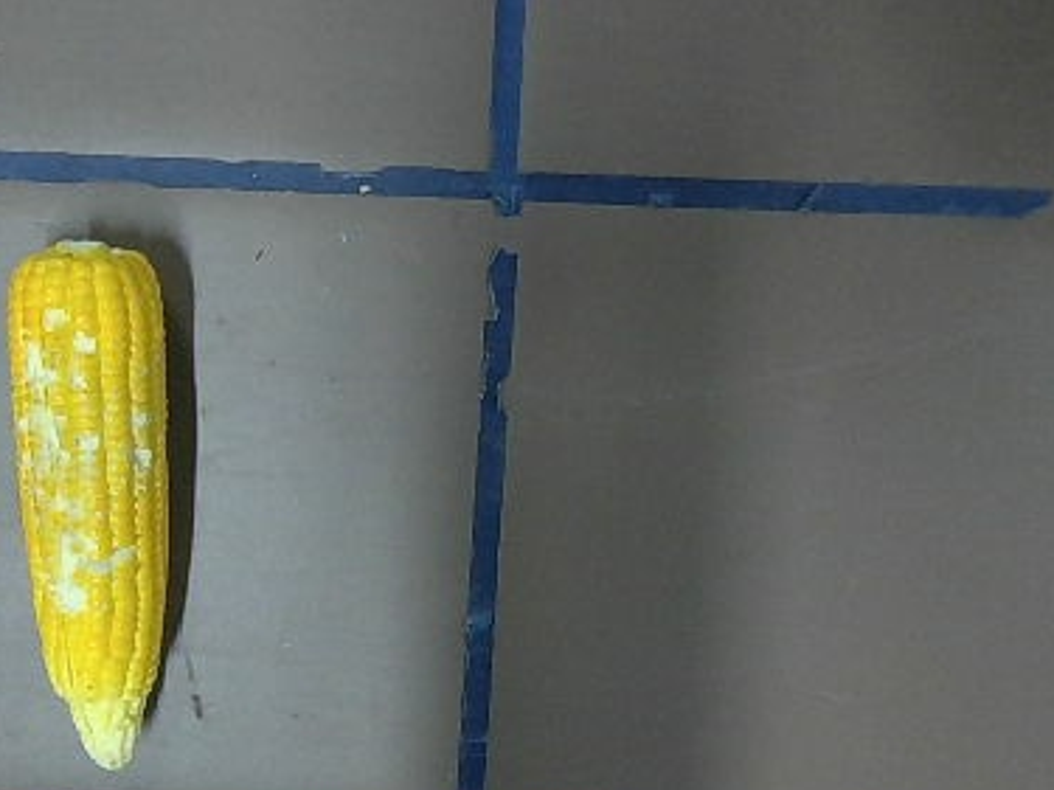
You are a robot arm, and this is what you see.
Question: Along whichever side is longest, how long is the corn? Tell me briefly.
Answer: It's 18.1cm long.

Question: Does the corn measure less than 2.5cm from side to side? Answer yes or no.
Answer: no

